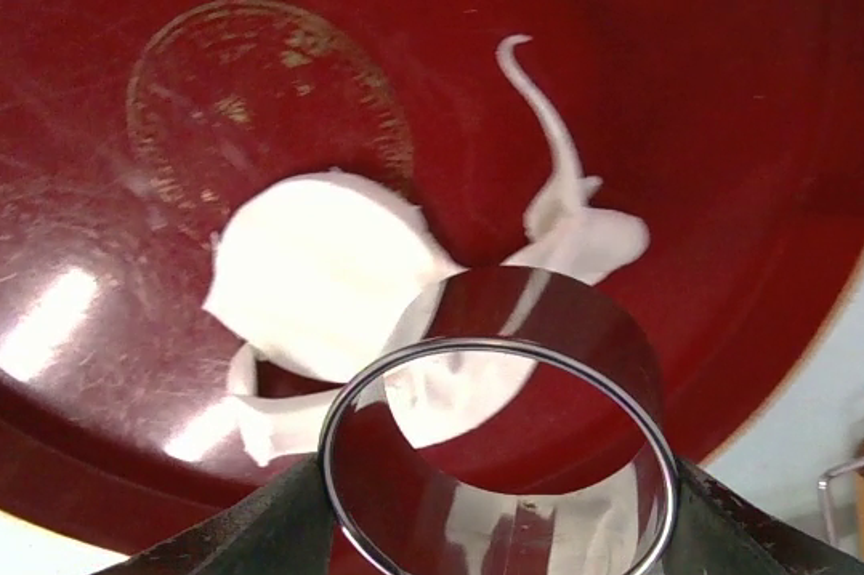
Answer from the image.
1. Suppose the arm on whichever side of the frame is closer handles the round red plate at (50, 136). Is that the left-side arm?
Yes
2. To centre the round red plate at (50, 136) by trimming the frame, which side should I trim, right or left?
Right
